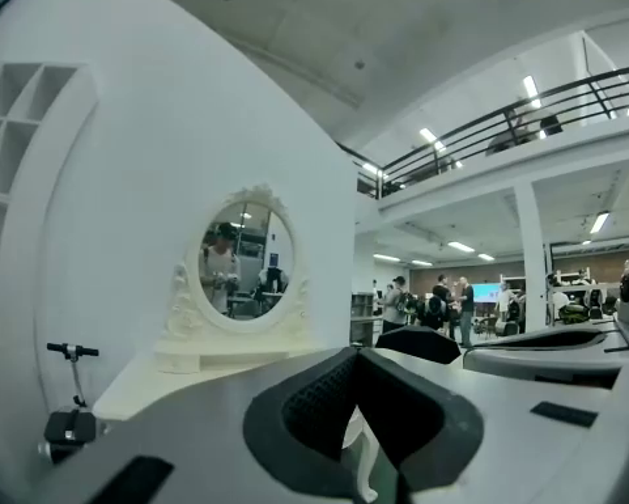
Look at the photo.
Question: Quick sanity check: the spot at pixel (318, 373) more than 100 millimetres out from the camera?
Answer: No.

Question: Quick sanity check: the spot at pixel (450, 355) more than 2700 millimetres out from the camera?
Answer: No.

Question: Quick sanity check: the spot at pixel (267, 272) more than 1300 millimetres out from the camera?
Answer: No.

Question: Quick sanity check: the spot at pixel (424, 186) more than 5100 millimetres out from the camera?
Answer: No.

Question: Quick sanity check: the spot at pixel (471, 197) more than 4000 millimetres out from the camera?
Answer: No.

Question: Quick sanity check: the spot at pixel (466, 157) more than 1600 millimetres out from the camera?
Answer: Yes.

